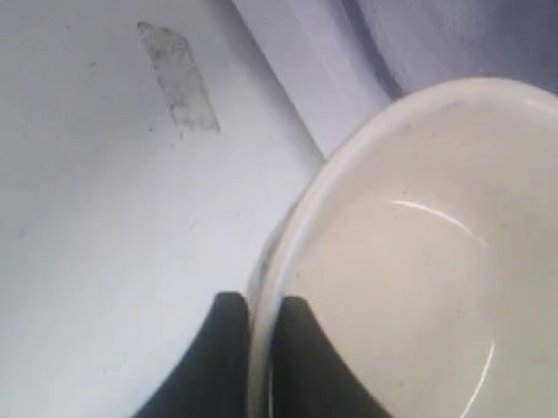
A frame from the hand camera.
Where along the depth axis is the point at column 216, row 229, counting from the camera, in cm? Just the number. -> 25.9
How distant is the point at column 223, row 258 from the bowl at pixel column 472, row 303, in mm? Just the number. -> 115
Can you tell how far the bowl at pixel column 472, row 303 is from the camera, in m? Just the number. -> 0.175
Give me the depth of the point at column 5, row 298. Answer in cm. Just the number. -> 21.2
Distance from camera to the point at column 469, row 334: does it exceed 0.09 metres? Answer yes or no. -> yes
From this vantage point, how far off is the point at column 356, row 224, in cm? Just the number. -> 16.0
